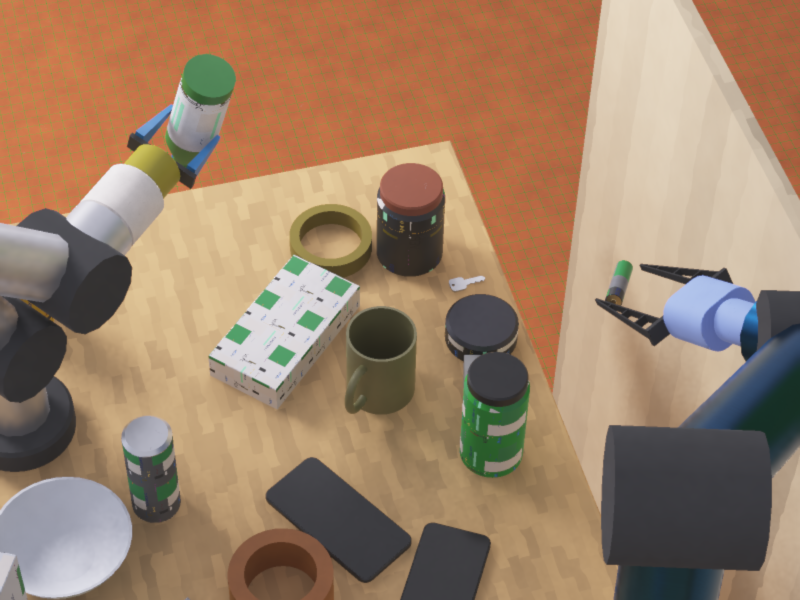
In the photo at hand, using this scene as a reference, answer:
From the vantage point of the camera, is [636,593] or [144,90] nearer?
[636,593]

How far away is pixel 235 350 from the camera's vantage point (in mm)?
2245

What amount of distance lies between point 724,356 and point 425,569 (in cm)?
42.7

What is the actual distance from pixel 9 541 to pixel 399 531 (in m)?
0.41

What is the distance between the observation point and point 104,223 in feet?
6.74

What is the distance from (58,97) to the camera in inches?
140.03

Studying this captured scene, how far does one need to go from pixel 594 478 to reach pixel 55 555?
1.02m

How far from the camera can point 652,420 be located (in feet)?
8.38

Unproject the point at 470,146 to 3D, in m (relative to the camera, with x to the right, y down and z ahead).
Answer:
(0.125, -0.272, 3.496)

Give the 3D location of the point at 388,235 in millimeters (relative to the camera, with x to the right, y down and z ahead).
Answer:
(-13, -76, 2317)

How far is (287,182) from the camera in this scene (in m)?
2.46

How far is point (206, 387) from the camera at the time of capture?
2259mm

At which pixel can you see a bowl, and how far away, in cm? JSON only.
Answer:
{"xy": [65, 535], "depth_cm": 212.6}

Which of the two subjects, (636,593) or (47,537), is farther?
(47,537)

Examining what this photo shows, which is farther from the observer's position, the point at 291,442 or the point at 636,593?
the point at 291,442

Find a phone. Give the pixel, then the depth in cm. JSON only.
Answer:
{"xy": [339, 519], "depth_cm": 213.9}

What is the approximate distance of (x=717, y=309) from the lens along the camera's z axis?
6.221 feet

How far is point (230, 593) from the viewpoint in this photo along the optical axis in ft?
6.71

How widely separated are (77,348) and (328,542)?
1.309 ft
